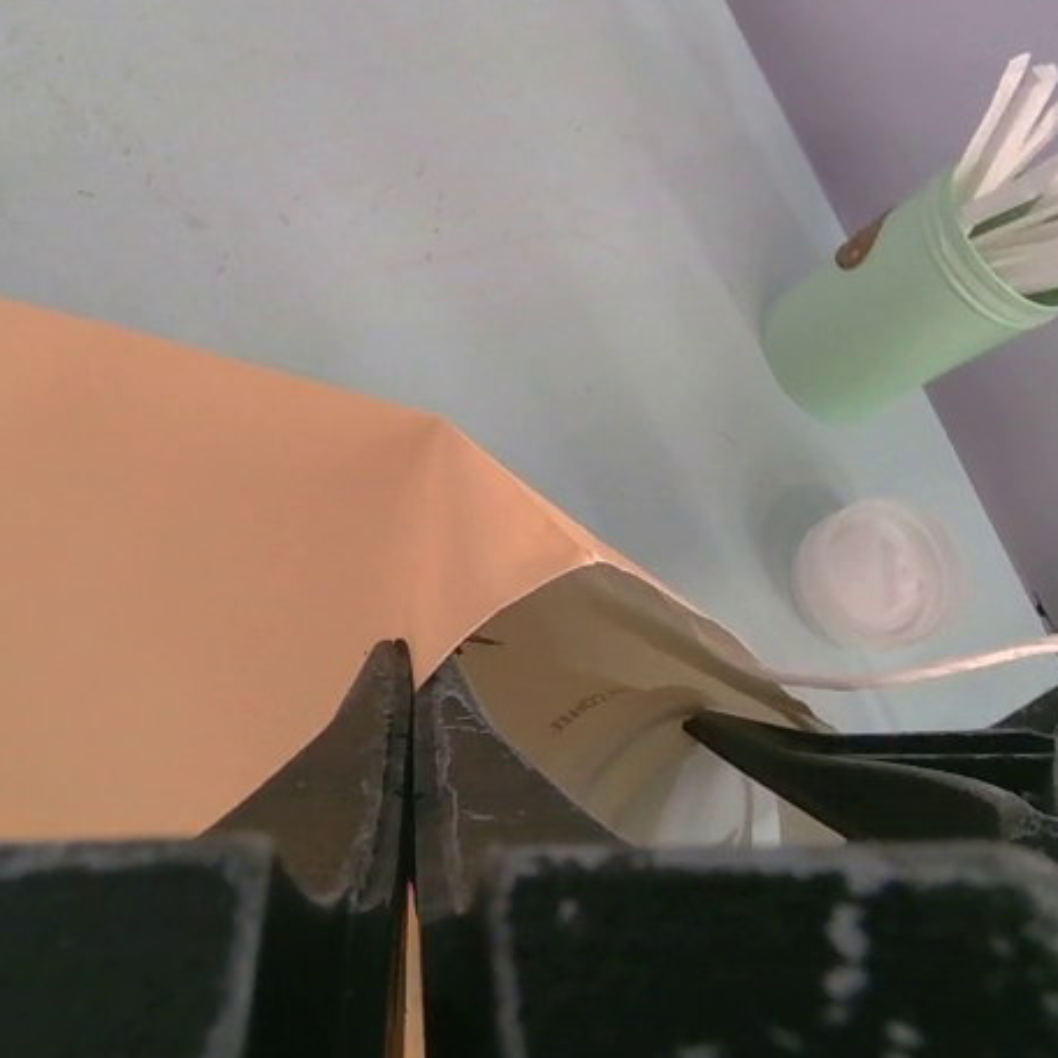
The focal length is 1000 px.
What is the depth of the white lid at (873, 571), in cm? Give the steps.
Physical span ≈ 9.0 cm
Edges: (842, 509), (908, 642)
Span in pixels = √((908 - 842)² + (642 - 509)²) = 148 px
Depth = focal length × physical span / span in pixels = 1000 × 9.0 / 148 = 60.8 cm
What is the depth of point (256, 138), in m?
0.57
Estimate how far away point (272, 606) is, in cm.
17.0
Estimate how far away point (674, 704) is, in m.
0.26
